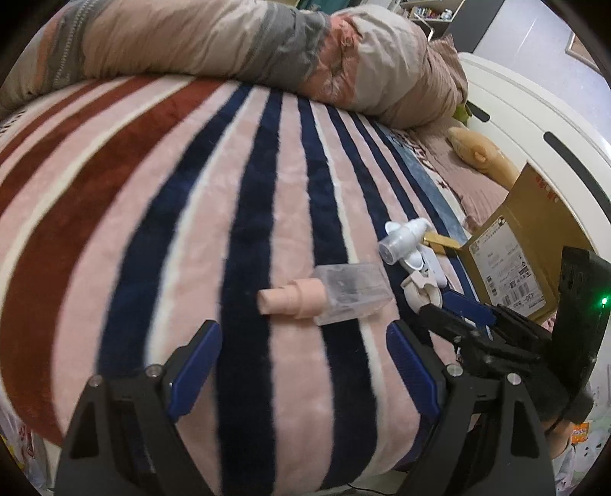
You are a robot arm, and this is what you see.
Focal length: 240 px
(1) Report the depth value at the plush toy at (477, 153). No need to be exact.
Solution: approximately 16in
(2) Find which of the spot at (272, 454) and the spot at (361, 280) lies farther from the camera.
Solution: the spot at (361, 280)
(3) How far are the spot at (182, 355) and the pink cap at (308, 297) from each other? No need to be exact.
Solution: approximately 3in
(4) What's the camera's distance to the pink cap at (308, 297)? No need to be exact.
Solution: approximately 5in
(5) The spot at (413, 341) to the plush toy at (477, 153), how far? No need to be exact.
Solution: approximately 22in
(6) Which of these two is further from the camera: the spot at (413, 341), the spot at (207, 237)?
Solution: the spot at (207, 237)
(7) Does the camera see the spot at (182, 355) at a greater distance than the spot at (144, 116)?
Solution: no
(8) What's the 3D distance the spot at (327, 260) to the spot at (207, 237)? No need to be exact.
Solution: approximately 4in
